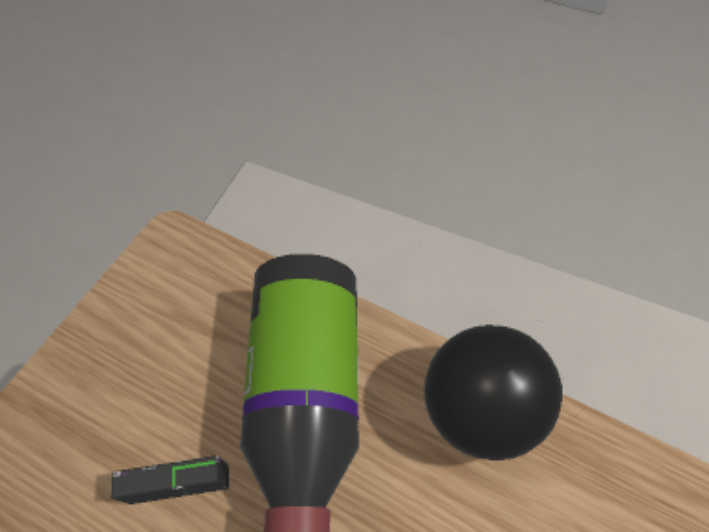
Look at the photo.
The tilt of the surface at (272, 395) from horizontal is 22°.
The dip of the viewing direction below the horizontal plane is 58°.
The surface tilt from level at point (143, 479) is 0°.
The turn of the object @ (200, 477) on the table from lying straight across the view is 8°.
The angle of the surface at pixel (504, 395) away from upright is 69°.
